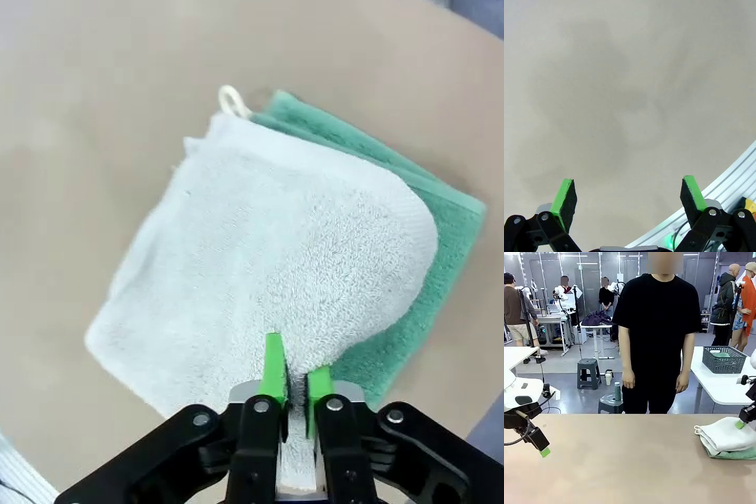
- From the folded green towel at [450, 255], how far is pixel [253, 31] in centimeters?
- approx. 21.7 centimeters
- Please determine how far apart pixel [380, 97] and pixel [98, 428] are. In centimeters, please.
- approx. 37.2 centimeters
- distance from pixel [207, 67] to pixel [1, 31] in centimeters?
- approx. 33.5 centimeters
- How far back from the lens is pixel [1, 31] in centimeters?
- approx. 35.6 centimeters
